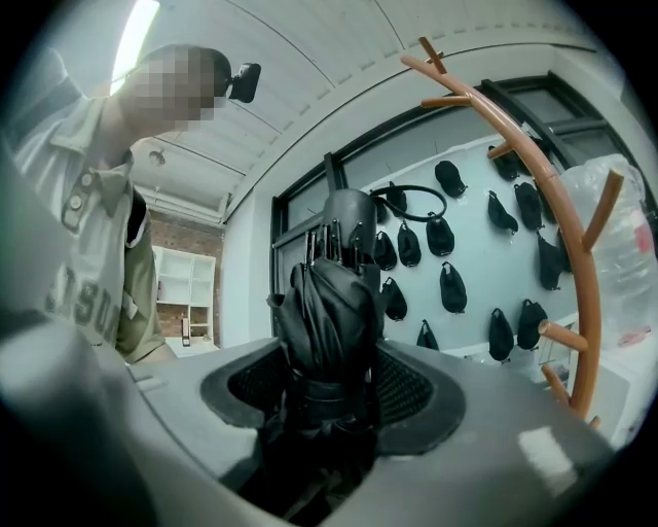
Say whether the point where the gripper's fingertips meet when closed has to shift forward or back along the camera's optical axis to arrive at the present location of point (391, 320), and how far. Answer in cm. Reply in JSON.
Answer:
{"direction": "forward", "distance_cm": 80.1}

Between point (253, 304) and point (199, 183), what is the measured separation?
6.135ft

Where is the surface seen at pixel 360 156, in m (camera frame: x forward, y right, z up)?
(1.339, 0.310, 1.037)

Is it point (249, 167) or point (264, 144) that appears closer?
point (264, 144)

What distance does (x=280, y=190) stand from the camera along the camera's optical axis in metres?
1.846

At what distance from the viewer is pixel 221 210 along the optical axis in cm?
197.6

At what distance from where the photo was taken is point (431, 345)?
27.13 inches

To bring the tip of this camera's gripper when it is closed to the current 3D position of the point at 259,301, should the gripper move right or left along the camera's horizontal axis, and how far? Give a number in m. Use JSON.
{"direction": "left", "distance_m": 0.678}

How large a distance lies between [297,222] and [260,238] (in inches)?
18.18

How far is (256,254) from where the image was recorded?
1545mm

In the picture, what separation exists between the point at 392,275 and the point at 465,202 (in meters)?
0.639

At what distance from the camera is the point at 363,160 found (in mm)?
1311

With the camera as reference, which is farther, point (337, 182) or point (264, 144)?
point (264, 144)

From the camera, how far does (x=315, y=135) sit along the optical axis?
119.4 cm

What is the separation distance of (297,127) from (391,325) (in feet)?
6.261

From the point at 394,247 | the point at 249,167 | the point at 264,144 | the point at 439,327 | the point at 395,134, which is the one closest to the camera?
the point at 439,327

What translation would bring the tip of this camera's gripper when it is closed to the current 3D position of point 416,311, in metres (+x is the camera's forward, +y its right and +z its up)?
(0.714, 0.525, -0.233)

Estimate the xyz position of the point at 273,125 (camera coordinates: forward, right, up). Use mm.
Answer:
(1230, -558, 1404)

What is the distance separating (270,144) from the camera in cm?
144.5

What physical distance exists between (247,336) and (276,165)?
69.95 inches

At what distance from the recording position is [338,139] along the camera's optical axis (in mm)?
1252

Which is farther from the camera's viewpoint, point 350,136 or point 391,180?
point 350,136

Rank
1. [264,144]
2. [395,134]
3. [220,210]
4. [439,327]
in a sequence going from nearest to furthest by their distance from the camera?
[439,327], [395,134], [264,144], [220,210]

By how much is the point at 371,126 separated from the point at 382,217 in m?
0.935

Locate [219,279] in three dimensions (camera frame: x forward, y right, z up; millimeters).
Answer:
(1986, -1588, -244)

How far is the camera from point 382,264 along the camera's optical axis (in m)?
0.965

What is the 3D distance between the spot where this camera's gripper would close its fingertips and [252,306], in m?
1.506
